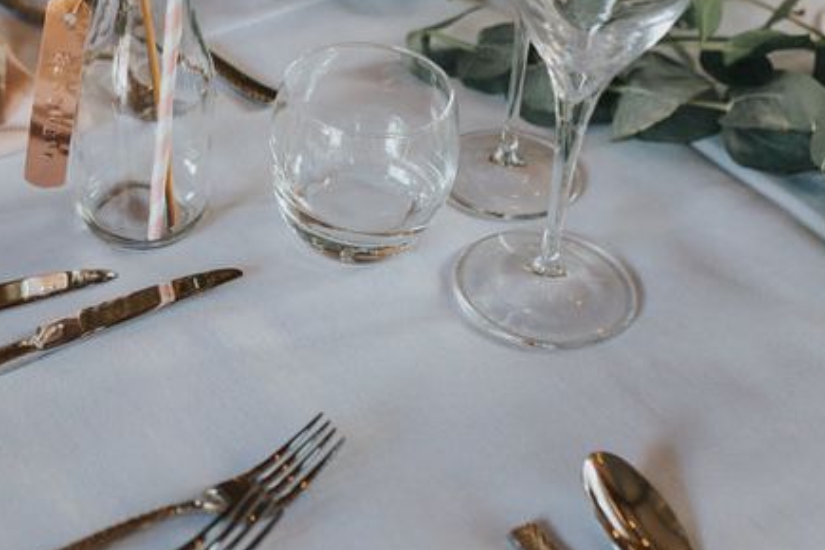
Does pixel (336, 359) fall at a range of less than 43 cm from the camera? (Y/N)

N

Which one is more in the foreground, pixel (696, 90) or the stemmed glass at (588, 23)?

the stemmed glass at (588, 23)

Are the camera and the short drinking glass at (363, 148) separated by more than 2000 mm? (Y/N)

N

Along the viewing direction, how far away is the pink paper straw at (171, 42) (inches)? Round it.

40 in

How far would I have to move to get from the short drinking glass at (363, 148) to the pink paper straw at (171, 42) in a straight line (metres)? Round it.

0.10 m

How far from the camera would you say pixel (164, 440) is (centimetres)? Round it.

95 cm

